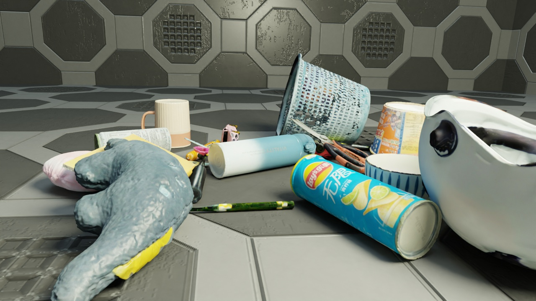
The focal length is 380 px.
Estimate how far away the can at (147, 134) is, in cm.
80.3
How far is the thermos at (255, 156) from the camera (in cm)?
74.0
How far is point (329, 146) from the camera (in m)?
0.79
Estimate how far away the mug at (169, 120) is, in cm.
91.6
